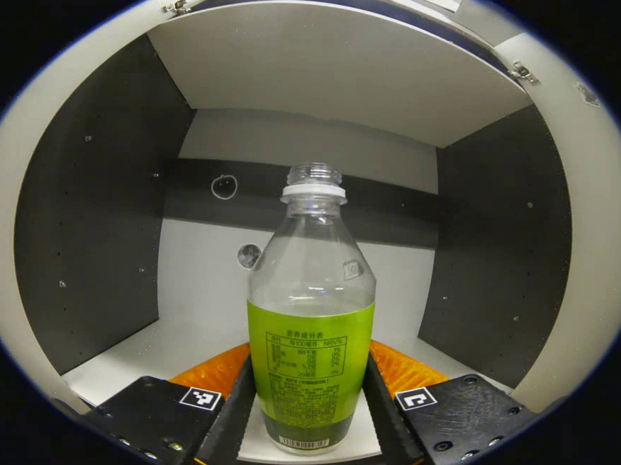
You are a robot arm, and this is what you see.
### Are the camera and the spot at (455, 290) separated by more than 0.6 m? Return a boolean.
False

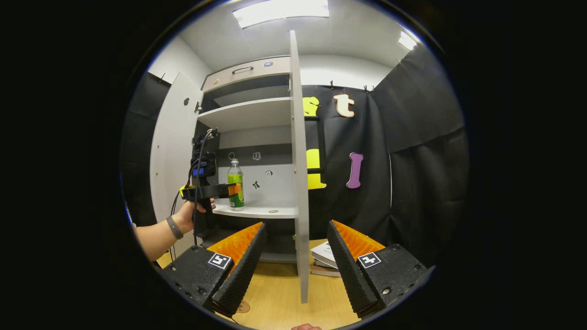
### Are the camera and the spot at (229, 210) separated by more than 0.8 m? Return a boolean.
False

